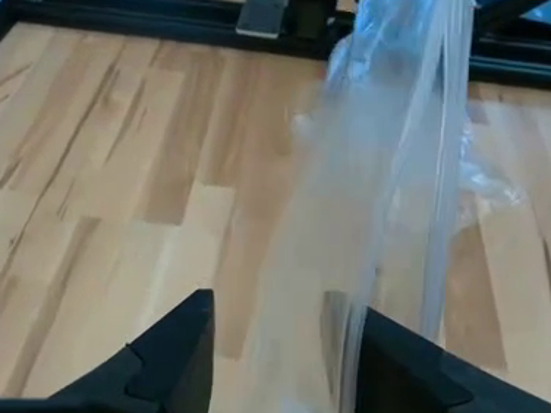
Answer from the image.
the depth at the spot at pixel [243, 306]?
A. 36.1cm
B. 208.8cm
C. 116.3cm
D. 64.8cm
A. 36.1cm

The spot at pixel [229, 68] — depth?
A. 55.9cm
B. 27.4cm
A. 55.9cm

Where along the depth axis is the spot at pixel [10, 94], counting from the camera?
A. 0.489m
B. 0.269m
A. 0.489m

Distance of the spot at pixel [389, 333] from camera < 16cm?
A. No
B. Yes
B. Yes

